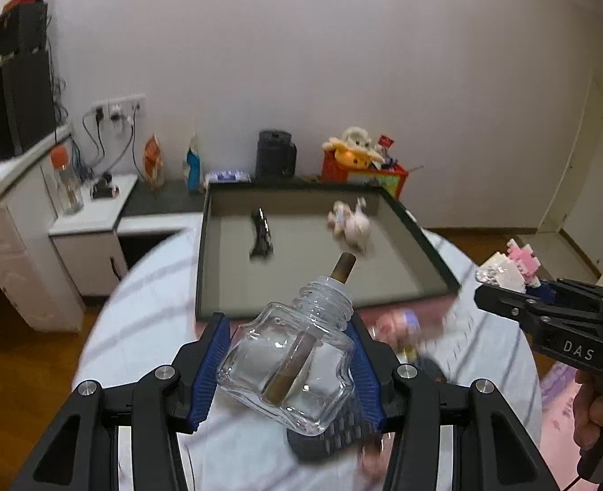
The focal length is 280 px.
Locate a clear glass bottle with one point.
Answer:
(290, 379)

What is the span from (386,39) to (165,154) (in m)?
1.094

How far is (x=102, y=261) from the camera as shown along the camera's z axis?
2.746 feet

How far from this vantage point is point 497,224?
195.6cm

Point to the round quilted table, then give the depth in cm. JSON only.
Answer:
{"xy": [147, 312], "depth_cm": 25.7}

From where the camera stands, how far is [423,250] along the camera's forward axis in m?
0.344

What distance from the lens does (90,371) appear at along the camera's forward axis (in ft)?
0.617

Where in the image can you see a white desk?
(0, 231)

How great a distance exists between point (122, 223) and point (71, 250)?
247 millimetres

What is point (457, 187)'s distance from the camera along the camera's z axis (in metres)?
1.564

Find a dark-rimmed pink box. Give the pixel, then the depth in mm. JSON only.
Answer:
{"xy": [423, 245], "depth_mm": 344}

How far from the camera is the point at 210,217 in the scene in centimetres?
36.8

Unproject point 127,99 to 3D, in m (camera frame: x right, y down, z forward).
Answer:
(-0.683, -0.587, 0.821)

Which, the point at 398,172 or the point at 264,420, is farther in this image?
the point at 398,172

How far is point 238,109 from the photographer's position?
1.000 metres

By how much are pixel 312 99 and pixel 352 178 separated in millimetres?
378

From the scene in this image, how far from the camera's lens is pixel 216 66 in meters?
0.859

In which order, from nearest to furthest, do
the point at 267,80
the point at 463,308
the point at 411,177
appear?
the point at 463,308 < the point at 267,80 < the point at 411,177

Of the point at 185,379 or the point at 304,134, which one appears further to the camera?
the point at 304,134

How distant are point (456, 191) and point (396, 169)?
2.416 ft

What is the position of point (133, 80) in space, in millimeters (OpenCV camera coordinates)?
(-648, -655, 787)

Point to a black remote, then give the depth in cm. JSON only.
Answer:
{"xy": [325, 441], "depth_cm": 17.7}
